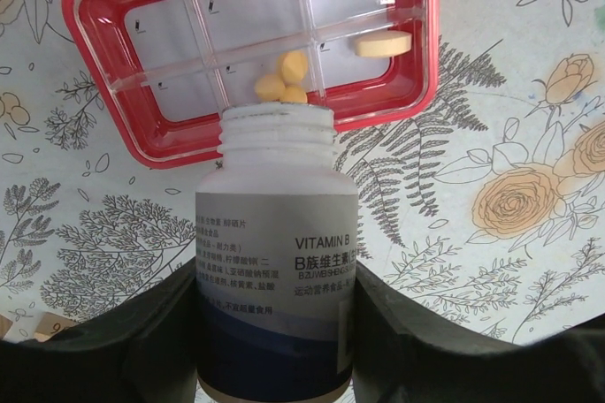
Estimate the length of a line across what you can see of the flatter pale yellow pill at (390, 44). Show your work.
Physical size ≈ 1.9 cm
Endpoints: (354, 44), (411, 44)
Apparent size = 411 − 354 = 57 px
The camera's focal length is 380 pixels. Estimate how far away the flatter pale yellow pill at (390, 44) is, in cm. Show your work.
Depth = focal length × physical size ÷ apparent size = 380 × 1.9 ÷ 57 = 12.7 cm
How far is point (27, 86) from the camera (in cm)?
14.7
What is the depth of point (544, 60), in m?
0.142
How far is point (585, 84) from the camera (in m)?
0.147
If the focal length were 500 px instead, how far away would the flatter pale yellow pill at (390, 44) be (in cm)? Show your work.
Depth = focal length × physical size ÷ apparent size = 500 × 1.9 ÷ 57 = 16.7 cm
